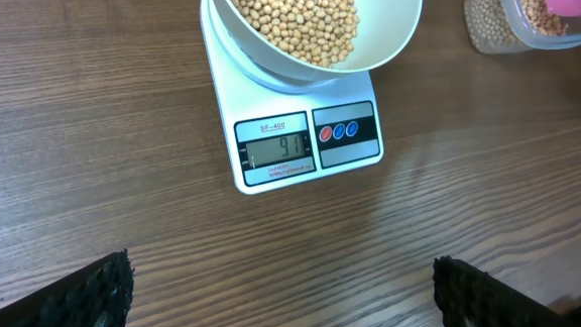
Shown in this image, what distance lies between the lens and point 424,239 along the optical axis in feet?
1.15

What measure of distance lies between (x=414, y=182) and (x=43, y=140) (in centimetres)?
33.9

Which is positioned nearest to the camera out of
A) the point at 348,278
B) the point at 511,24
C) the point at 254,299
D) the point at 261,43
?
the point at 261,43

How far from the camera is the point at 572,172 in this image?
1.487 ft

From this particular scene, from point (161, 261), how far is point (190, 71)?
0.527 ft

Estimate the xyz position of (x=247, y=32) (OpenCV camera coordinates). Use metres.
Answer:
(-0.027, -0.081, 0.201)

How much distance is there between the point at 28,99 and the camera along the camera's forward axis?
0.24 metres

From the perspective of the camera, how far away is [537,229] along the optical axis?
0.41 metres

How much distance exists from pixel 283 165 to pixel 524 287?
0.34 meters

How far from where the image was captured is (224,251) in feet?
0.91

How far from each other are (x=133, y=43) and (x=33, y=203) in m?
0.14

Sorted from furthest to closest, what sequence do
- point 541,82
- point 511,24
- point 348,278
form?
1. point 541,82
2. point 511,24
3. point 348,278

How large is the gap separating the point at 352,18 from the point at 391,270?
0.25 m

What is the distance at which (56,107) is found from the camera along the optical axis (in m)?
0.25

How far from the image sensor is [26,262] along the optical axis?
0.754ft

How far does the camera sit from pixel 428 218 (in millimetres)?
357

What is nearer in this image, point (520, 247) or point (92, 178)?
point (92, 178)

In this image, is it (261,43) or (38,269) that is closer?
(261,43)

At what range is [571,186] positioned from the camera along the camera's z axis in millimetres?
449

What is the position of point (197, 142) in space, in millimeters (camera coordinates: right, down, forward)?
(-80, -18, 279)

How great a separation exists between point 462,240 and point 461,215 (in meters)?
0.03

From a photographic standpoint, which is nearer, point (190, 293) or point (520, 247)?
point (190, 293)

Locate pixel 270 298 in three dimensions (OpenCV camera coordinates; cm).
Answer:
(-1.7, 11.8, 28.8)
